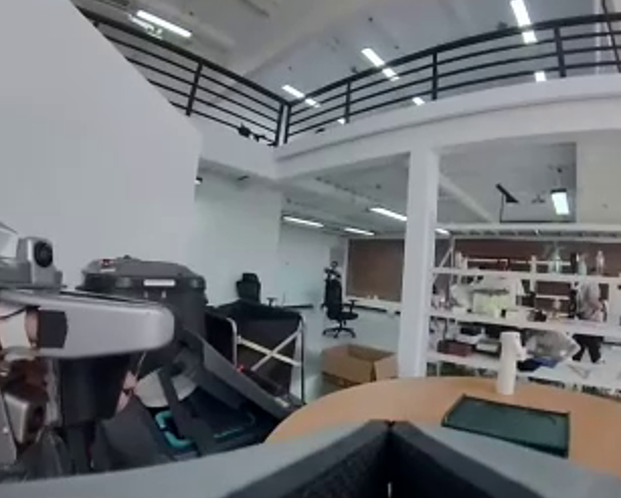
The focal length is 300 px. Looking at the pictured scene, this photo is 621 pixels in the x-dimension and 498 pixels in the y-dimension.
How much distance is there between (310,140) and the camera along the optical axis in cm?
386.6

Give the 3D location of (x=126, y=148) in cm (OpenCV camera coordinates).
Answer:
(-114.5, -60.5, 180.7)

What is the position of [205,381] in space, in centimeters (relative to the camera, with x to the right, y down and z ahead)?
(-27.7, 32.7, 74.9)

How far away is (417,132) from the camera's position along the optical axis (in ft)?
9.228

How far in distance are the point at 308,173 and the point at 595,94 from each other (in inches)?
130.44

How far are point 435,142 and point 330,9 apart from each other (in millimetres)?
3301

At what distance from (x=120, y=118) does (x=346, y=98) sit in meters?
2.882

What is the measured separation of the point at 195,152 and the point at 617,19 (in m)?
3.864

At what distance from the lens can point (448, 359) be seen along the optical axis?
251.2 centimetres

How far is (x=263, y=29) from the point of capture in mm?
5507

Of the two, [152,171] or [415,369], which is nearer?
[152,171]

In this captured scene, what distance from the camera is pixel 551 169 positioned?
2986 mm

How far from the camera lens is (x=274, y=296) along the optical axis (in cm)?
582.8

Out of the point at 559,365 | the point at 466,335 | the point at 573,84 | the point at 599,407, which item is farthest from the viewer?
the point at 466,335

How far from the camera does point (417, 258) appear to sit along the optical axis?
275.4 centimetres

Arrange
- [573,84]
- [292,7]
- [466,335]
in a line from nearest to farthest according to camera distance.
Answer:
[573,84], [466,335], [292,7]

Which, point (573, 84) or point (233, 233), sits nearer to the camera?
point (573, 84)

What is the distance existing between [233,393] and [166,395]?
0.183 m

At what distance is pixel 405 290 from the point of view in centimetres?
282.2

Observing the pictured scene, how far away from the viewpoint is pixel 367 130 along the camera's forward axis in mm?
3202

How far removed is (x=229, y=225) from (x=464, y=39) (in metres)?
4.365

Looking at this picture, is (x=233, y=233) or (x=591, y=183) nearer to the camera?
(x=591, y=183)

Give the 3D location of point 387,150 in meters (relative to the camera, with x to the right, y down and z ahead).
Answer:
(0.774, -1.045, 3.078)
